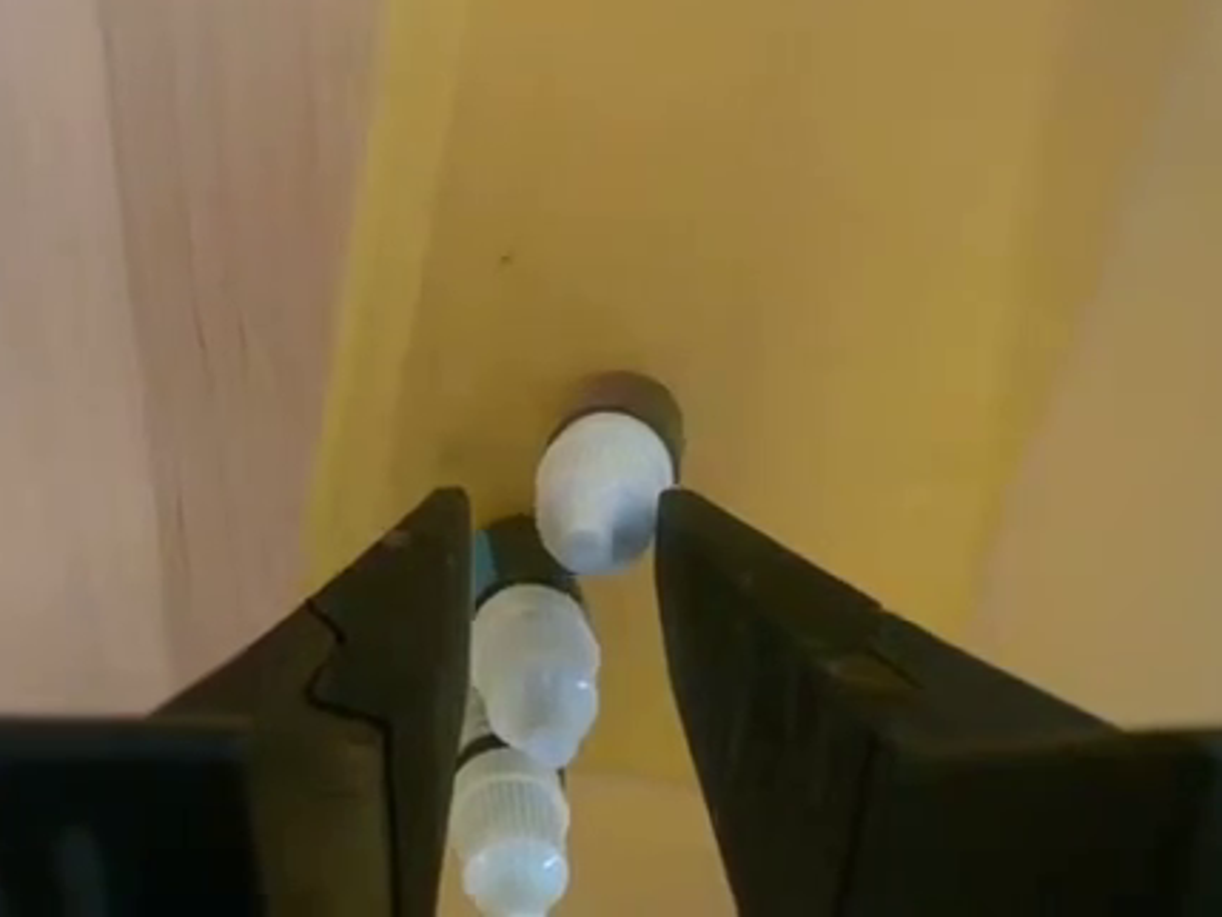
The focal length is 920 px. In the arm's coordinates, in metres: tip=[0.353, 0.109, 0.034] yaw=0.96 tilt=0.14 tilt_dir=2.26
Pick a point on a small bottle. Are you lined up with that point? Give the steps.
Small bottle: at (536, 650)
Spot straight below the gripper: (557, 536)
Error right in the image: about -0.002 m
Error up in the image: about -0.016 m
Image right, in the arm's axes = (cos(yaw), sin(yaw)) = (cos(0.96), sin(0.96)) = (0.574, 0.819)
Image up, in the arm's axes = (-sin(yaw), cos(yaw)) = (-0.819, 0.574)
Move = error right * image right + error up * image up = -0.002 * (0.574, 0.819) + (-0.016) * (-0.819, 0.574) = (0.012, -0.011) m
Target = tip + move = (0.353, 0.109) + (0.012, -0.011) = (0.365, 0.098) m
Length of the move = sqrt(0.012^2 + (-0.011)^2) = 0.016 m
Lined up (within 0.02 m)? 0.016 < 0.02, so yes
